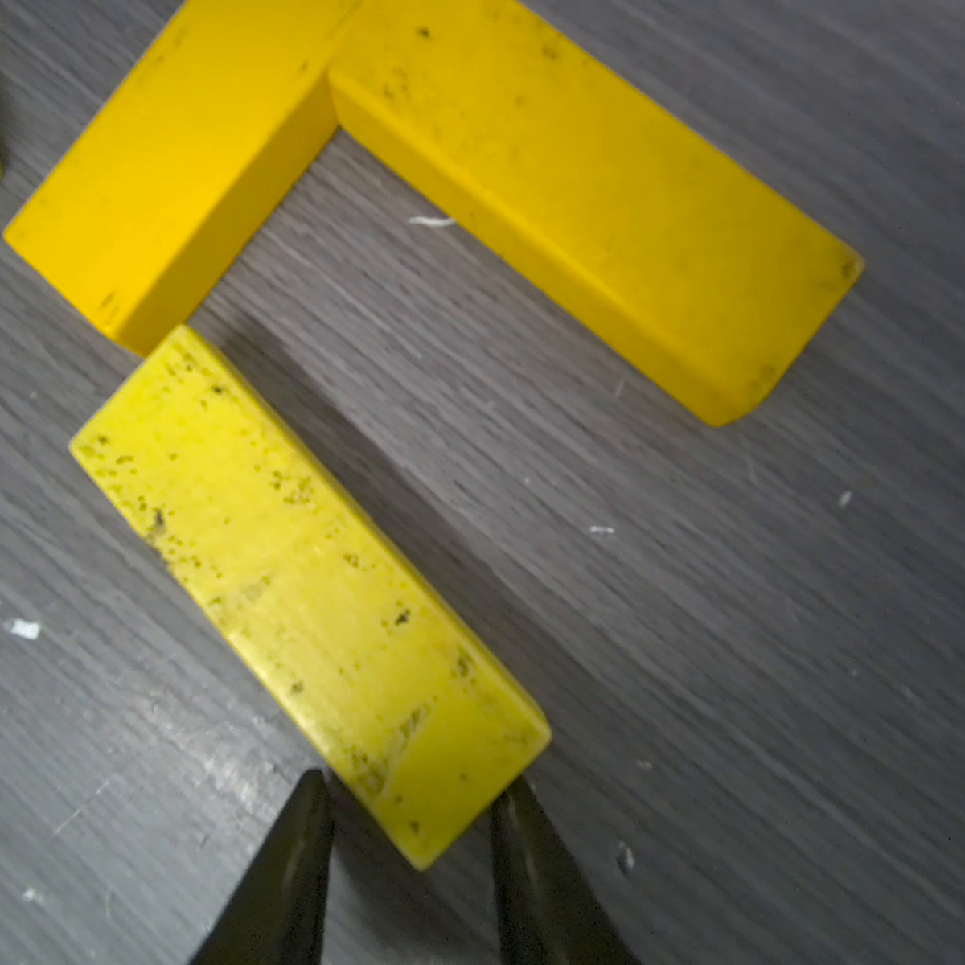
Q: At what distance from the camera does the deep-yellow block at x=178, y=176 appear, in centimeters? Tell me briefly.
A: The camera sees the deep-yellow block at x=178, y=176 at a depth of 9.6cm.
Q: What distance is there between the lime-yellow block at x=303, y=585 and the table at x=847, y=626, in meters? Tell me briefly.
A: From the lime-yellow block at x=303, y=585 to the table at x=847, y=626 it is 0.093m.
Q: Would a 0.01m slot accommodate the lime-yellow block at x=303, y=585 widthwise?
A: No
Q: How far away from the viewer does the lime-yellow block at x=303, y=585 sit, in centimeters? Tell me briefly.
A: The lime-yellow block at x=303, y=585 has a depth from the camera of 8.7cm.
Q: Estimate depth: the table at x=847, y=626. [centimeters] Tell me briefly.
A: Measured from the camera, the table at x=847, y=626 is 9.3cm away.
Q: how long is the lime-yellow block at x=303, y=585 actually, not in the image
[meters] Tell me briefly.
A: Judging from the image, the lime-yellow block at x=303, y=585 is about 0.086m long.
